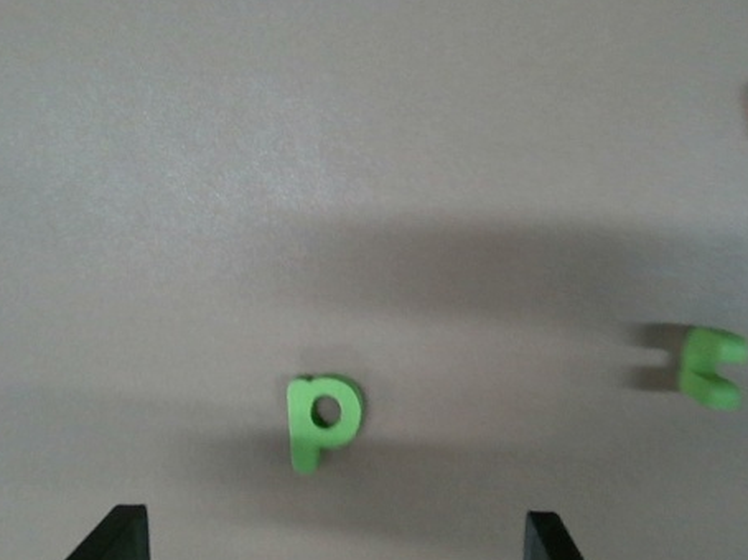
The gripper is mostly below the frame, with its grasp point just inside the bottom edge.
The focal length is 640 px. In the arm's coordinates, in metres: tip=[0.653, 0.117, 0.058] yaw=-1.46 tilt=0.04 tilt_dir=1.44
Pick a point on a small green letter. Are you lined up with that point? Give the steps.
Small green letter: at (312, 434)
Where the gripper would land: (355, 460)
Error right in the image ≈ -0.015 m
Error up in the image ≈ 0.013 m
Image right, in the arm's axes = (cos(yaw), sin(yaw)) = (cos(-1.46), sin(-1.46)) = (0.111, -0.994)
Image up, in the arm's axes = (-sin(yaw), cos(yaw)) = (0.994, 0.111)
Move = error right × image right + error up × image up = -0.015 × (0.111, -0.994) + 0.013 × (0.994, 0.111) = (0.011, 0.016) m
New position = tip + move = (0.653, 0.117) + (0.011, 0.016) = (0.664, 0.133) m
Distance to move = √(0.011² + 0.016²) = 0.019 m
Lined up (within 0.02 m)? 0.019 < 0.02, so yes
